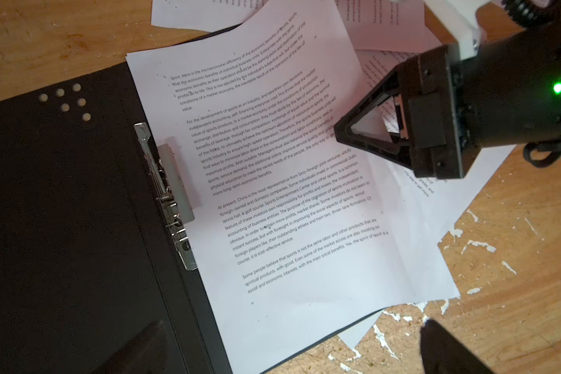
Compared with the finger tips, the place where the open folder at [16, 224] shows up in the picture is higher.
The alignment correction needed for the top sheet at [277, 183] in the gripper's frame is 11 millimetres to the left and 25 millimetres down.
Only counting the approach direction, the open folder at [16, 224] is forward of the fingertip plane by 132 millimetres.
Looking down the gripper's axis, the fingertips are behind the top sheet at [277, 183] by 170 millimetres.
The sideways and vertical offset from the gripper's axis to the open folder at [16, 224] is 240 millimetres to the left and 42 millimetres down.
